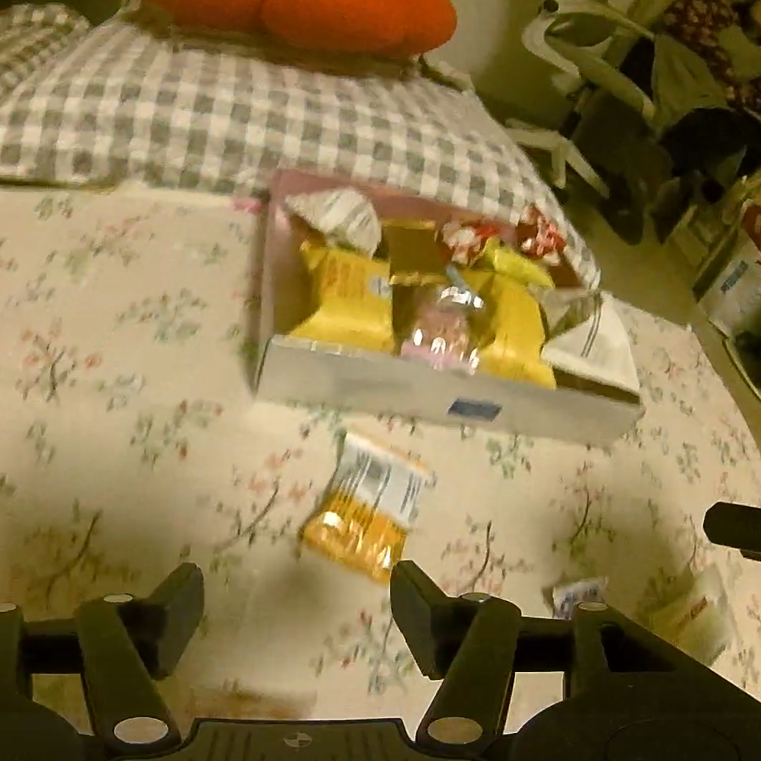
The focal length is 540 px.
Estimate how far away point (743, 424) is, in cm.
43.8
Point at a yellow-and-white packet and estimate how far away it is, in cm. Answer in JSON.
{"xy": [367, 517], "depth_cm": 25.2}
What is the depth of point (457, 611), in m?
0.105
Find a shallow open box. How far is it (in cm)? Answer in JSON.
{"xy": [442, 388], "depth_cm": 28.1}
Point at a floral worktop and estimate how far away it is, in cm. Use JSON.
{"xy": [48, 381], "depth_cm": 25.9}
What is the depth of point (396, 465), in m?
0.272
